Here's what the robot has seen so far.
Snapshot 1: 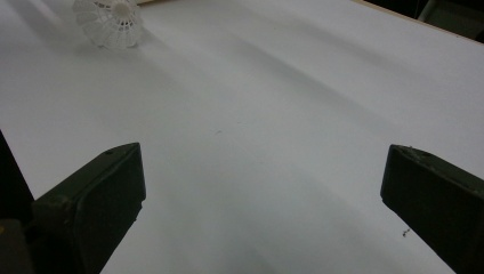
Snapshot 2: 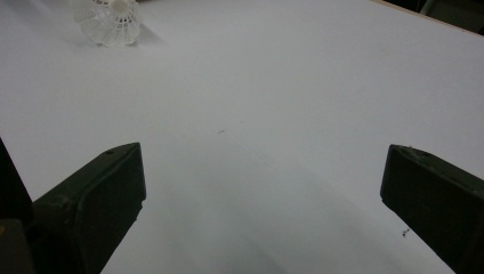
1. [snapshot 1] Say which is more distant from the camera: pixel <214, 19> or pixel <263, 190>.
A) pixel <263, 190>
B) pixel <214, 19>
B
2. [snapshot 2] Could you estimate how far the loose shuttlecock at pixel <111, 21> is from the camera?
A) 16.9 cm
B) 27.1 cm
B
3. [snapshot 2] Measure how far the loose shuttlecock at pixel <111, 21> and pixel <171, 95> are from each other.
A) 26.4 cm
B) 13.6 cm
B
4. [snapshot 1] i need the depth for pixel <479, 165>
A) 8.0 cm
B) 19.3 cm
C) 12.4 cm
B
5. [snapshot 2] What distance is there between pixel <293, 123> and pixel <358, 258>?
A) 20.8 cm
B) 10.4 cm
B
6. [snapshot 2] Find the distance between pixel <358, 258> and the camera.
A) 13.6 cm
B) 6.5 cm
A
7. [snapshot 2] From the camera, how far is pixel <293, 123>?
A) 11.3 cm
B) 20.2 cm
B
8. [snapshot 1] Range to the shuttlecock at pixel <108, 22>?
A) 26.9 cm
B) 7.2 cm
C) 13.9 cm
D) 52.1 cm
A
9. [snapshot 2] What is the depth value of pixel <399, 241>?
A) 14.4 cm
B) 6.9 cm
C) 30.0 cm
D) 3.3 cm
A
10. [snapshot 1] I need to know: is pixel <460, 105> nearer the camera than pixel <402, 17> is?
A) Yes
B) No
A
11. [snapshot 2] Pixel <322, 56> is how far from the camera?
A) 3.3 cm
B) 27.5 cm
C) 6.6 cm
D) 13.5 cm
B
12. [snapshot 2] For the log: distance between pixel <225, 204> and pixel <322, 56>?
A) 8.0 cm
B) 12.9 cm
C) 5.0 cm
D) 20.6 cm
D
